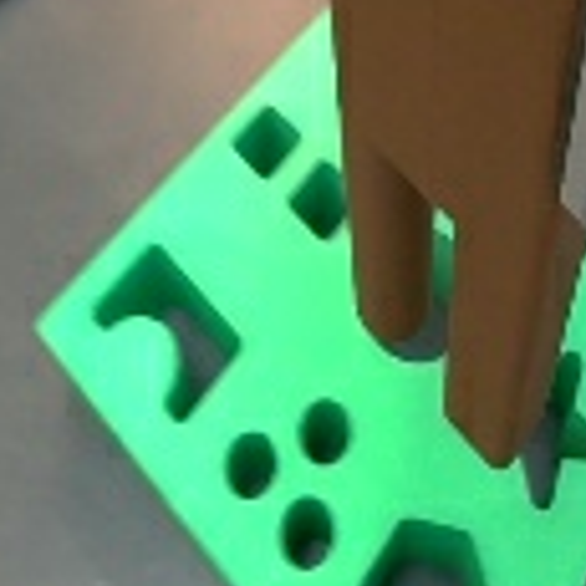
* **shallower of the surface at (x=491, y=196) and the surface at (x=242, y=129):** the surface at (x=491, y=196)
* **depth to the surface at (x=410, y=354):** 0.396 m
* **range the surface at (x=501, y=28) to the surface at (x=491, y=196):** 0.034 m
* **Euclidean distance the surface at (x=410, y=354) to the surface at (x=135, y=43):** 0.223 m
